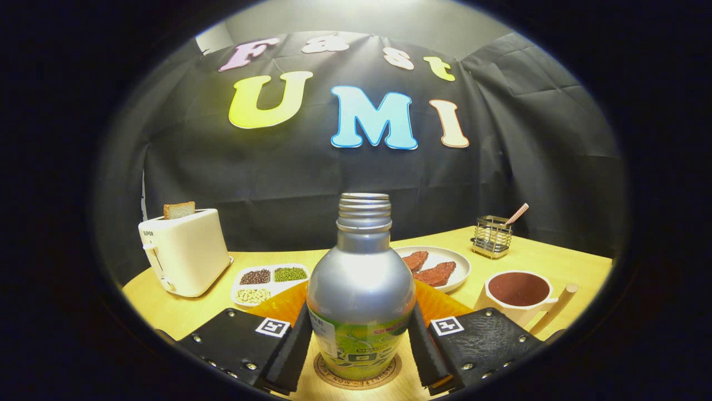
Q: Tell me the distance between the camera and the plate at pixel <461, 268>. Use centimeters. Just the number.
A: 31.1
Q: Camera-to-divided tray at pixel <269, 283> range (centimeters)? Just the number.
A: 27.4
Q: Using depth, how far is pixel <280, 311> from the divided tray at pixel <269, 283> (centimeters)? Just the number.
A: 24.0
Q: Determine whether pixel <379, 272> is positioned farther from the camera than pixel <341, 99>.
A: no
Q: Determine whether pixel <340, 169> or pixel <501, 259> is closer to the camera.
A: pixel <501, 259>
Q: Let me know the depth of pixel <287, 83>. Use centimeters. Just the number.
A: 44.1
Q: How far from the camera would you say pixel <250, 181> is (centimeters)? Just the number.
A: 45.0
Q: distance camera pixel <280, 311>
Use centimeters. Just the number.
A: 8.4
